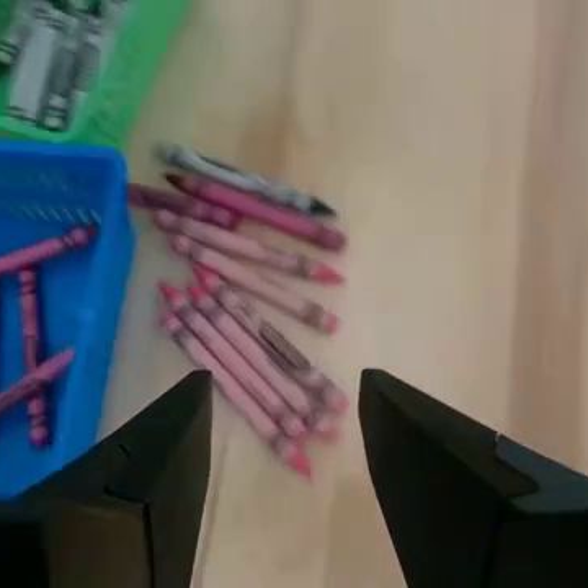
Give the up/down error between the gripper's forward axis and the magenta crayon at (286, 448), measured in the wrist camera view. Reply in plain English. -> It's 77 mm down.
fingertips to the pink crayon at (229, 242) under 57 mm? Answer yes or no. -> no
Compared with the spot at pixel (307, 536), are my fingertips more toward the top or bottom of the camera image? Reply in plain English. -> The fingertips are nearer the top of the camera image than the spot at pixel (307, 536).
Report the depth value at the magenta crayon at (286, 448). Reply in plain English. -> 214 mm.
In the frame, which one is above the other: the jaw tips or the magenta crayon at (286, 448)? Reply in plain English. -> The jaw tips appear above the magenta crayon at (286, 448) in the frame.
